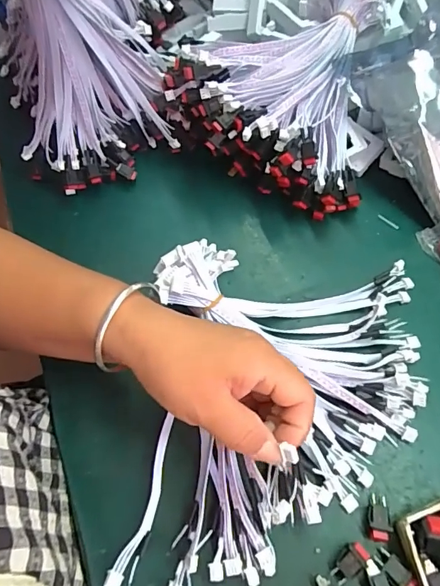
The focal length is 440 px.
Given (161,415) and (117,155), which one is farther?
(117,155)

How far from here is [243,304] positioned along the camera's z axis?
0.356 meters

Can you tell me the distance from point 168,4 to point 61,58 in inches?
7.34

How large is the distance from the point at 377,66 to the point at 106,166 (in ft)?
0.900

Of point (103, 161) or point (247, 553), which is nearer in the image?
point (247, 553)

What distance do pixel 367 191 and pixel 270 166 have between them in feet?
0.387

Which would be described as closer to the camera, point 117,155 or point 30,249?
point 30,249

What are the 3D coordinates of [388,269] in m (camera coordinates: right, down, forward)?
(0.145, -0.022, 0.374)

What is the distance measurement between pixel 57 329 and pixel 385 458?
240 millimetres

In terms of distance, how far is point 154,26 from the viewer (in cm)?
44.9

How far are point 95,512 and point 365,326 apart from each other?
0.236 m

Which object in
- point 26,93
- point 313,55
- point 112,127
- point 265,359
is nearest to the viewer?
point 265,359

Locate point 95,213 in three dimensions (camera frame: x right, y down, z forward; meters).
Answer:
(-0.122, -0.080, 0.423)

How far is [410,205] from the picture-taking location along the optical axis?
417 millimetres

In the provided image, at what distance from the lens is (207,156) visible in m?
0.444

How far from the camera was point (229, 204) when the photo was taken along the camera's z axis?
0.425 meters

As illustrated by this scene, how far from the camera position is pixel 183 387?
0.250 meters

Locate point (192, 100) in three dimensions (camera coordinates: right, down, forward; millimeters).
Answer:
(-25, -178, 385)

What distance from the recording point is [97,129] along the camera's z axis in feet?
1.368

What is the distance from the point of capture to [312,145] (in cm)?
36.8

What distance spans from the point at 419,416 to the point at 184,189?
0.935 feet

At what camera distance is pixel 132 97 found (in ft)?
1.355

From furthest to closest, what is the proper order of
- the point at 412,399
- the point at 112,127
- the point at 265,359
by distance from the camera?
the point at 112,127, the point at 412,399, the point at 265,359
